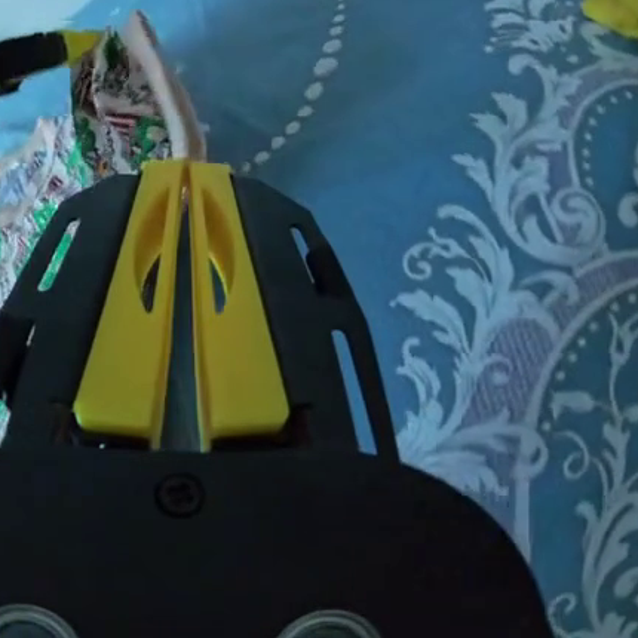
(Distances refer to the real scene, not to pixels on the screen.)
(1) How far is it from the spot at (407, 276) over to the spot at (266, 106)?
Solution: The distance is about 7.1 in.
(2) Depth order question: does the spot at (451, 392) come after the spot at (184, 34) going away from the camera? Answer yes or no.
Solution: no
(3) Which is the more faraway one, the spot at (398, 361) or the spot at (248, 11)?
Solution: It would be the spot at (248, 11).
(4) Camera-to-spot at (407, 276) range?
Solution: The spot at (407, 276) sits about 8.9 in away.
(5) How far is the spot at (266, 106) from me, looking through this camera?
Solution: Estimated at 11.7 in.
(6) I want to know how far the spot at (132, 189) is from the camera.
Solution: 3.6 in.
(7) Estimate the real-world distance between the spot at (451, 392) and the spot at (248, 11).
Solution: It comes to 15.3 in.
